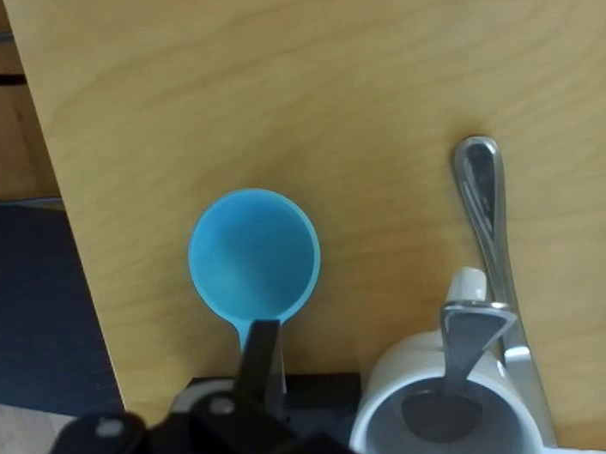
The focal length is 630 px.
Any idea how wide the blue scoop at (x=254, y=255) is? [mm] Around 73 millimeters.
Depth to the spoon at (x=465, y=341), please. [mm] Around 221 millimeters.
